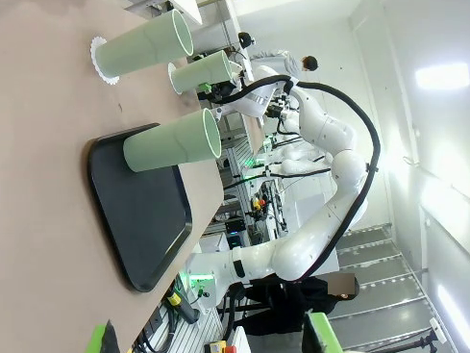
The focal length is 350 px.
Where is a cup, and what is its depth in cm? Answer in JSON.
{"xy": [185, 139], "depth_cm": 55.2}
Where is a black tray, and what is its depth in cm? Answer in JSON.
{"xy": [144, 209], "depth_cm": 63.3}
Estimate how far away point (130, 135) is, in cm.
62.0
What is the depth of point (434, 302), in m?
3.543
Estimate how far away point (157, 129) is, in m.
0.579
